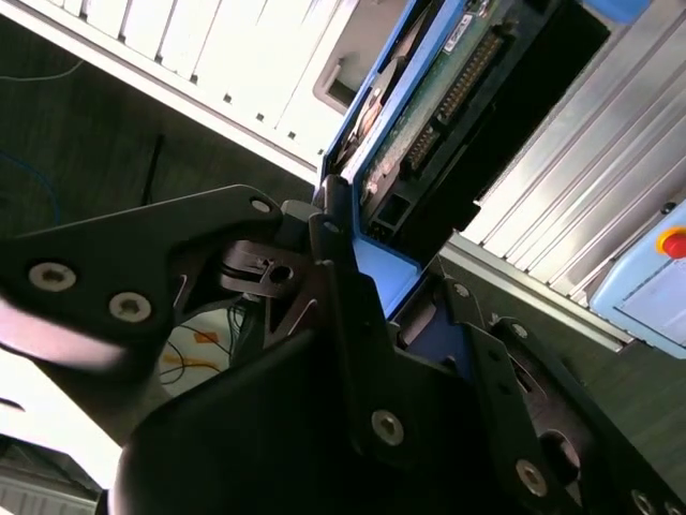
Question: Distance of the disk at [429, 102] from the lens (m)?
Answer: 0.12 m

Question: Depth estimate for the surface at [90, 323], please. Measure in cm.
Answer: 6 cm

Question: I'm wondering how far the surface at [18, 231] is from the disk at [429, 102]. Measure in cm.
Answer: 184 cm

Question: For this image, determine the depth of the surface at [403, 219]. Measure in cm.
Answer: 13 cm

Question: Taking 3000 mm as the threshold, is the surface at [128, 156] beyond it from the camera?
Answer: no

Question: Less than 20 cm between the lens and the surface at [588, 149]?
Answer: no

